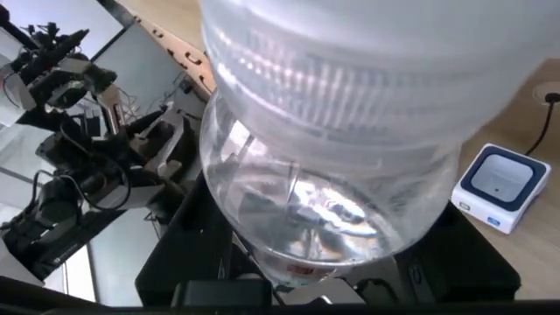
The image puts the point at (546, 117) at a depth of 52 centimeters.
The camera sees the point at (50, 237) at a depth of 51 centimeters.
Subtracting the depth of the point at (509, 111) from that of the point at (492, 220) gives -10 centimeters.
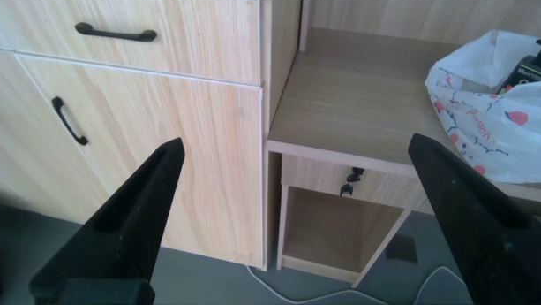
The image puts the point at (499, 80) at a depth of 58 centimeters.
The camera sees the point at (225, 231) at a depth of 80 centimeters.
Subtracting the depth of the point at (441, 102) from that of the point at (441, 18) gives 16 centimeters.
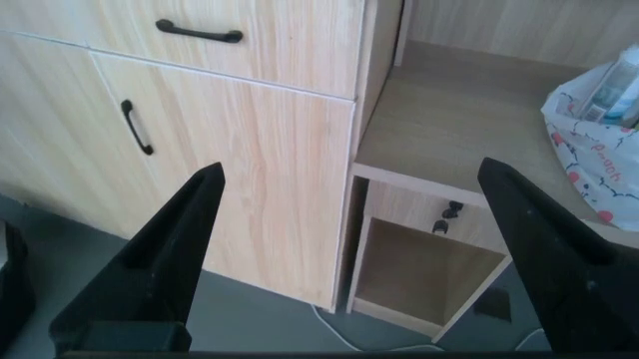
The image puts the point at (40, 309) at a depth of 106 centimeters.
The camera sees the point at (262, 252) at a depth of 83 centimeters.
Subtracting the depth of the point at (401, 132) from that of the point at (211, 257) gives 40 centimeters.
